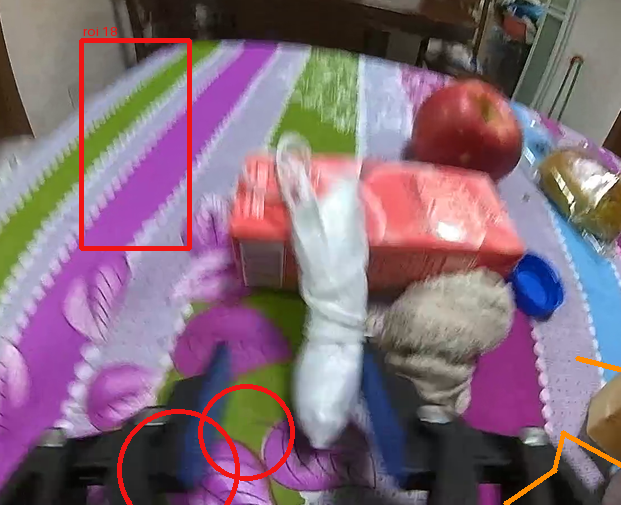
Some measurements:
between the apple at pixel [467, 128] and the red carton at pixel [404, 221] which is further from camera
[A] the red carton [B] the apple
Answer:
B
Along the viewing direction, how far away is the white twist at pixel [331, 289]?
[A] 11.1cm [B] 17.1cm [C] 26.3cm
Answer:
A
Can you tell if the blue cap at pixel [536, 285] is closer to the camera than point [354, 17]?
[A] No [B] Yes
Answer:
B
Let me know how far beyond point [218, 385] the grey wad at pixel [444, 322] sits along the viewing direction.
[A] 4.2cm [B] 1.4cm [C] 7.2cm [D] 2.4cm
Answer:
D
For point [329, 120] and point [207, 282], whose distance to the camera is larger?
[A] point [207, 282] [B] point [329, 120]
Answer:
B
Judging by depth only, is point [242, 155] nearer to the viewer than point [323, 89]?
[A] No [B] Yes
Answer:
B
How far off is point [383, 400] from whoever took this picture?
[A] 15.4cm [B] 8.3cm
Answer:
B
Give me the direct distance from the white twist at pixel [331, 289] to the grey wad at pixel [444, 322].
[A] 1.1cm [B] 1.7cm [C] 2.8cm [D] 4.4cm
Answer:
D
